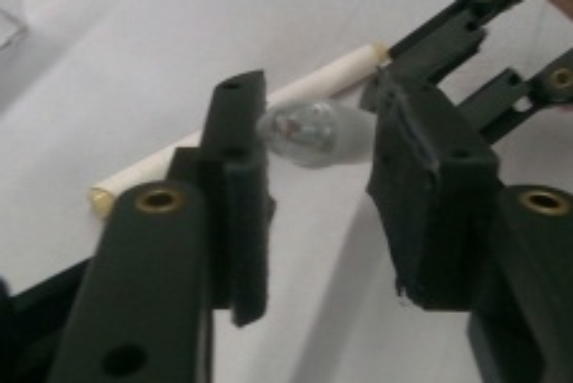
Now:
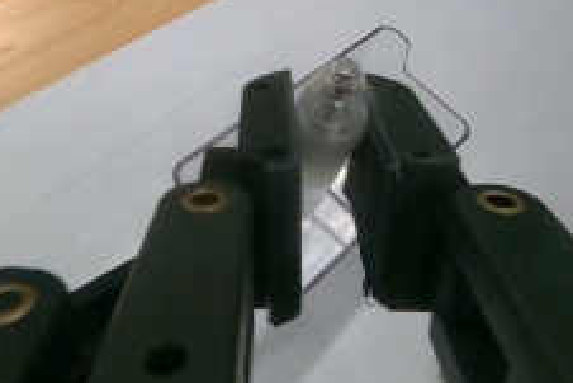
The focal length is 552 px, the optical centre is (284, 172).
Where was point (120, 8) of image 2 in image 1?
out of view
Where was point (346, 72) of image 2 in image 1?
moved
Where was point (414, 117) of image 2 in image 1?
on the gripper
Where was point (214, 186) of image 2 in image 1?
on the gripper
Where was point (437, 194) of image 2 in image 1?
on the gripper
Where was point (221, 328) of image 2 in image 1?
on the gripper
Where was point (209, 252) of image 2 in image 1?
on the gripper
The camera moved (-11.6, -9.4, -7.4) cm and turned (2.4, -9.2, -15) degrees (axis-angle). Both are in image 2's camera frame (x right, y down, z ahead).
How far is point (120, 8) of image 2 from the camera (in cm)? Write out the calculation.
Match in image 1: out of view, so can't triangulate
Depth by eye ≈ 37.9 cm
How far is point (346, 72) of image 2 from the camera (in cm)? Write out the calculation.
Match in image 1: it moved, so can't triangulate
Depth by eye ≈ 9.6 cm
